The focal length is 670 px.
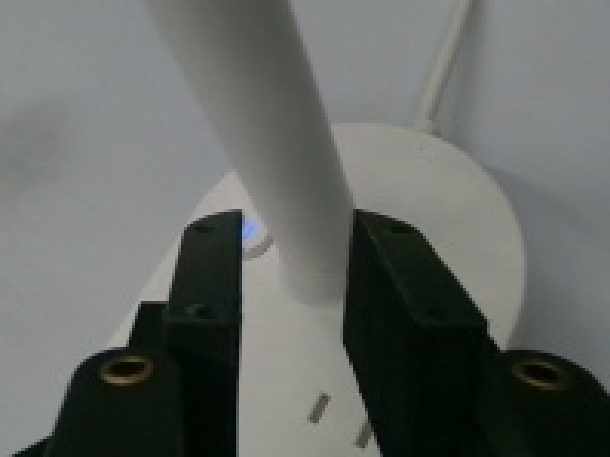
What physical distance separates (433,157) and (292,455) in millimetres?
93

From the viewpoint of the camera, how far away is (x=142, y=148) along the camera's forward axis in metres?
0.260

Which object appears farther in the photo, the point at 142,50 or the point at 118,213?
the point at 142,50

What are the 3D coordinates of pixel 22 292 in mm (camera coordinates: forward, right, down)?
(239, -106, 24)

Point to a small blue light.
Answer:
(249, 225)

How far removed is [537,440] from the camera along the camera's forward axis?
0.214 feet

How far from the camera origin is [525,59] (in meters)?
0.244

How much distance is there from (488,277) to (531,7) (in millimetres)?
129

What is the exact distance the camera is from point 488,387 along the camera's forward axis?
76mm

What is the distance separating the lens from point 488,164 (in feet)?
0.740

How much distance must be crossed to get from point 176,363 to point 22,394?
169mm

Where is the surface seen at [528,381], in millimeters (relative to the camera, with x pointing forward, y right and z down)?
(75, 24, 17)

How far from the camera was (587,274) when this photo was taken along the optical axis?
0.200 m

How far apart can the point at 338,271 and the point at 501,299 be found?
41 mm

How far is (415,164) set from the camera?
0.199 metres

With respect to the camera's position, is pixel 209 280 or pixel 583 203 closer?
pixel 209 280

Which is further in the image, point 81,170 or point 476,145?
point 81,170

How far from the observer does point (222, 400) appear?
0.078 m
